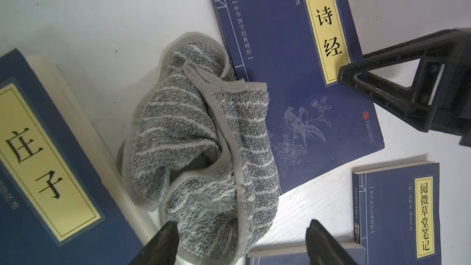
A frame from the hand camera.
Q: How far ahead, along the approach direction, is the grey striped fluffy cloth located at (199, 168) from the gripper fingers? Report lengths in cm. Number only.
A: 4.6
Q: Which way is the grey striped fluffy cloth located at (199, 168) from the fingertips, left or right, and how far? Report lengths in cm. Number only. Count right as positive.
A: -3.3
